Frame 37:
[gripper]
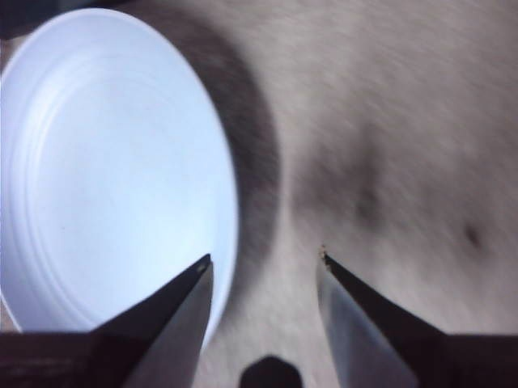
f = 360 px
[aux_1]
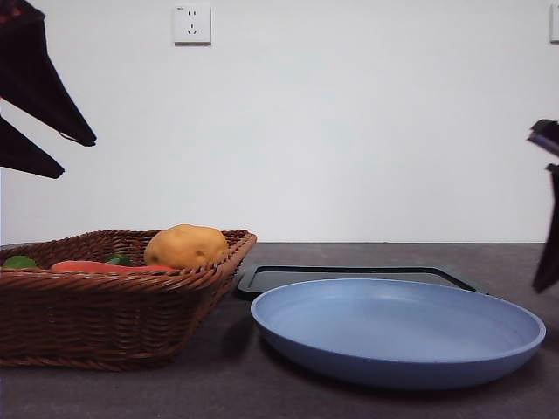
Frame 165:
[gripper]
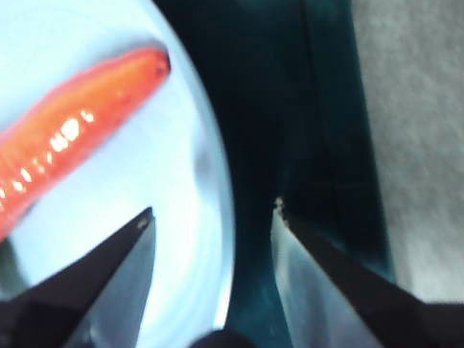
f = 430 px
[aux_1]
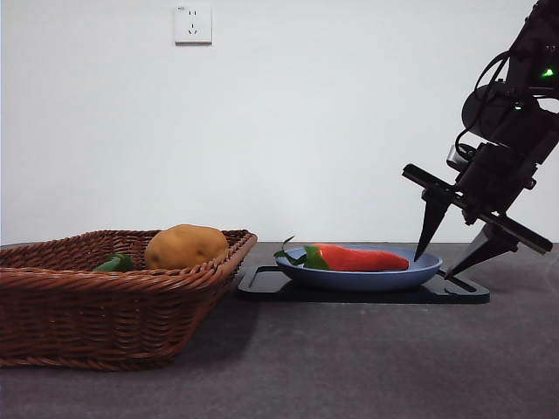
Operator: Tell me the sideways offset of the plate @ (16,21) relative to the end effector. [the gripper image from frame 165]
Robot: About 7.7 cm left.
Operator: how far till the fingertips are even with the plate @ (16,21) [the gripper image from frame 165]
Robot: 6.9 cm.
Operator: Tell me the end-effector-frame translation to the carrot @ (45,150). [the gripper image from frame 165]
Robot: 5.8 cm left, 1.4 cm up and 3.2 cm forward in the gripper frame.
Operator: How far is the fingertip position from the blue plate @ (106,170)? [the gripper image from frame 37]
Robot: The blue plate @ (106,170) is 13.8 cm away.
